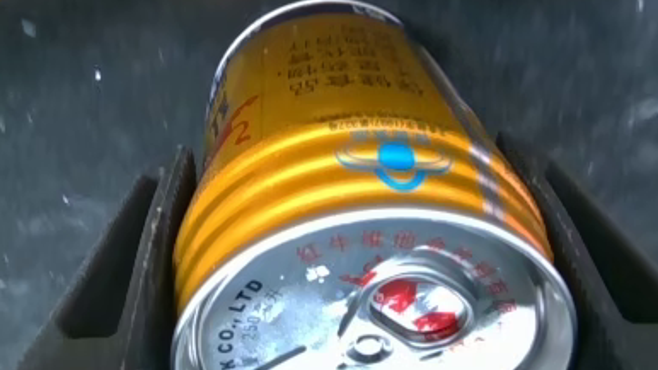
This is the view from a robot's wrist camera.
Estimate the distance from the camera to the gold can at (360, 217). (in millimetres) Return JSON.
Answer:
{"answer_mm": 75}
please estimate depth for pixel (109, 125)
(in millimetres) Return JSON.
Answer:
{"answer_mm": 150}
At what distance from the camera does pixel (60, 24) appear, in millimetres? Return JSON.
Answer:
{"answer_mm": 134}
